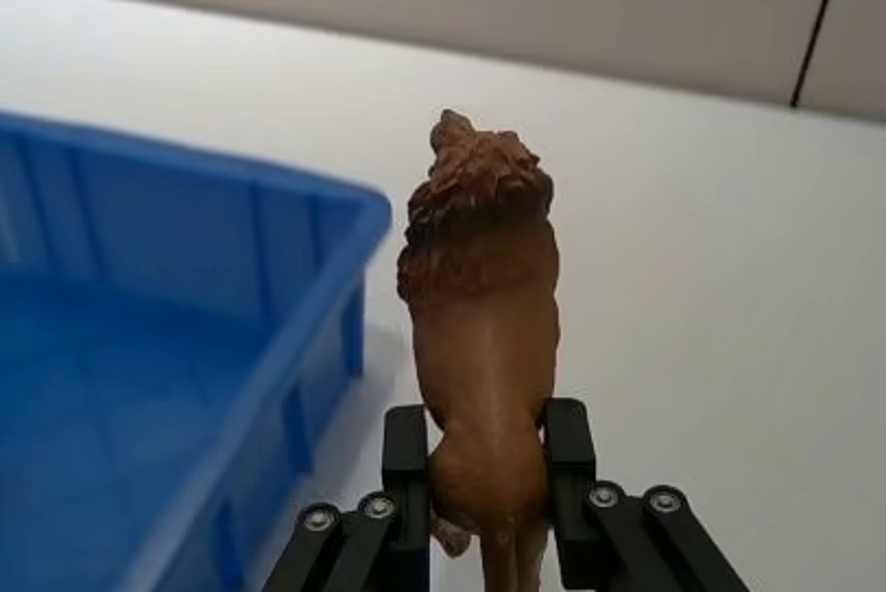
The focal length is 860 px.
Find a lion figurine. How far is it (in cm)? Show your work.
Position in the image: (479, 320)
Opposite edges: (415, 358), (555, 358)
Span in pixels = 555 - 415 = 140 px
True span ~ 2.7 cm
Distance = focal length * true span / span in pixels = 860 * 2.7 / 140 = 16.6 cm
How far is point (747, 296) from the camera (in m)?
0.386
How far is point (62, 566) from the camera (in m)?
0.256
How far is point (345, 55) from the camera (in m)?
0.543
